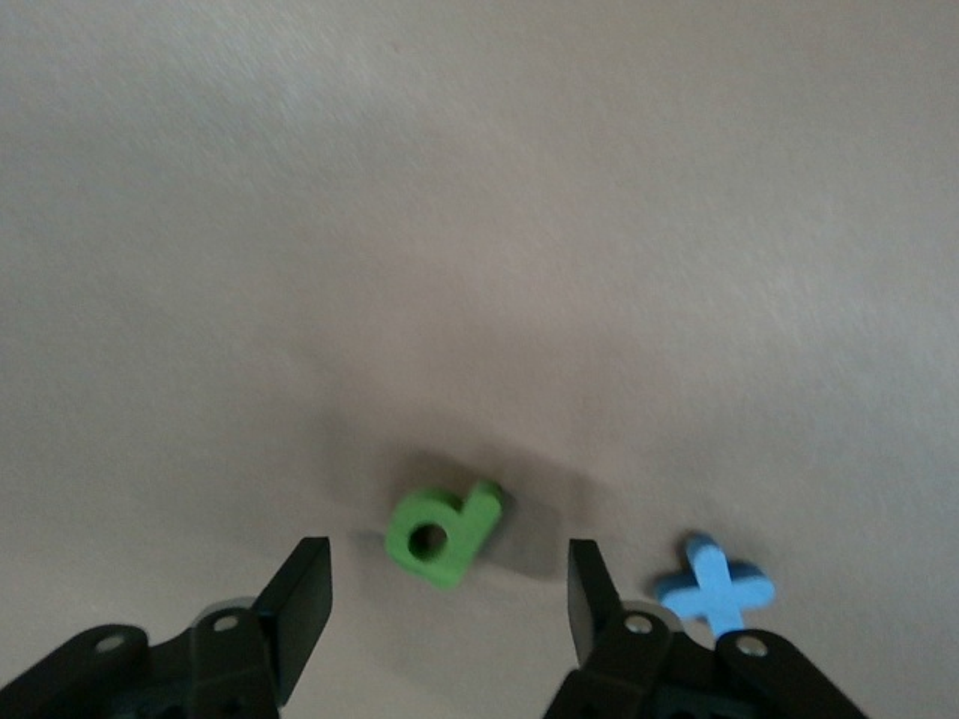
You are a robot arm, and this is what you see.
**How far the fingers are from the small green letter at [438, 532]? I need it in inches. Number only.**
0.7

